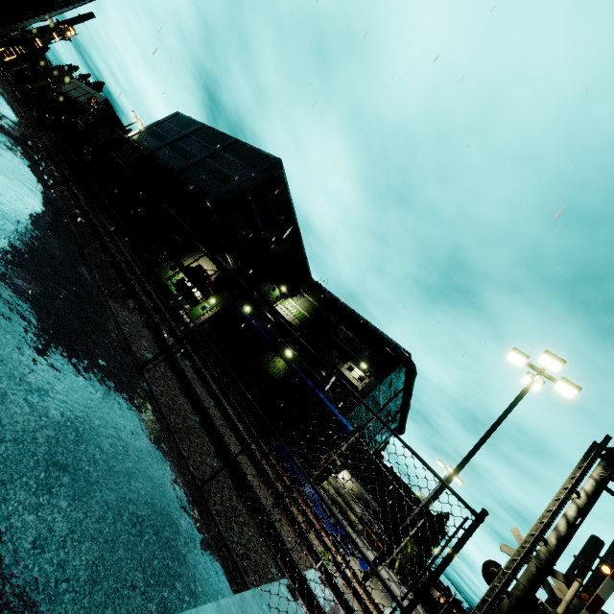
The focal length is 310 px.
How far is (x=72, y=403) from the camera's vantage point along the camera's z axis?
275 centimetres

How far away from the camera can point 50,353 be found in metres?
2.99

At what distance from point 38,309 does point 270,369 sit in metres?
21.5

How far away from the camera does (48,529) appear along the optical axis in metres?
1.90

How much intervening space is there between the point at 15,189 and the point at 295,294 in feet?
110

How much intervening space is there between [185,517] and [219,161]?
33.4m

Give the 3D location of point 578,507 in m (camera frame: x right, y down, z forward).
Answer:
(8.32, 6.14, 9.42)

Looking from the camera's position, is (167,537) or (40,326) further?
(40,326)

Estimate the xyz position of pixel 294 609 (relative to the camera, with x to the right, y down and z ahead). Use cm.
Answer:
(-14, 327, 332)

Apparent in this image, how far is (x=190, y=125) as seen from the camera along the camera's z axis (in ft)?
126

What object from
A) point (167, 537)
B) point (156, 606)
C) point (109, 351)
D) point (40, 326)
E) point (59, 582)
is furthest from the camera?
point (109, 351)

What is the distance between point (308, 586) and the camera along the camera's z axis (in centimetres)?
370

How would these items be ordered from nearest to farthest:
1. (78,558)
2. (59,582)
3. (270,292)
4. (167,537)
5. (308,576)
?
(59,582), (78,558), (167,537), (308,576), (270,292)

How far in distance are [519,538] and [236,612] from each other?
11651mm

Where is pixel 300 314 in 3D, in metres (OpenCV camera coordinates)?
(-0.76, 0.88, 37.38)

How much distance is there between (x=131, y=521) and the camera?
2373 millimetres

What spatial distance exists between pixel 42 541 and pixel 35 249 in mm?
4609

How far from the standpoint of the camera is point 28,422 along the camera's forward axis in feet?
7.34

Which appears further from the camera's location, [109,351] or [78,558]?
[109,351]

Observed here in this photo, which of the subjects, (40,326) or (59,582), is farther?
(40,326)

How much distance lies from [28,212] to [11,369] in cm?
508

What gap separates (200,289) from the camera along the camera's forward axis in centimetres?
1953

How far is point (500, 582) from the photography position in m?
9.15
